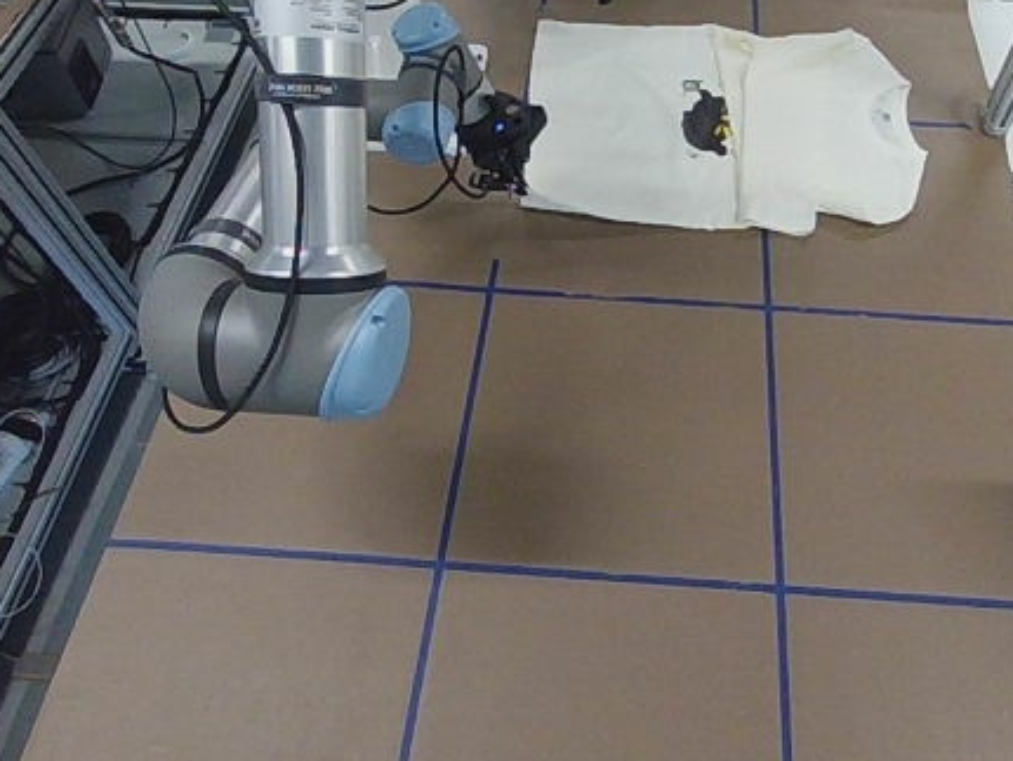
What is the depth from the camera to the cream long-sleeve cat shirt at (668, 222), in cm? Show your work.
Opposite edges: (526, 208), (811, 236)
Actual size ≈ 43.4 cm
Size in pixels = √((811 − 526)² + (236 − 208)²) = 286 px
Focal length ≈ 870 px
Depth = focal length × actual size / size in pixels = 870 × 43.4 / 286 = 132.0 cm
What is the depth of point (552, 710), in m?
0.94
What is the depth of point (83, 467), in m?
1.98
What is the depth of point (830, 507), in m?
1.07
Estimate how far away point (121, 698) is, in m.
0.94
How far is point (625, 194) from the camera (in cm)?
136.3
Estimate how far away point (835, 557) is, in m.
1.03
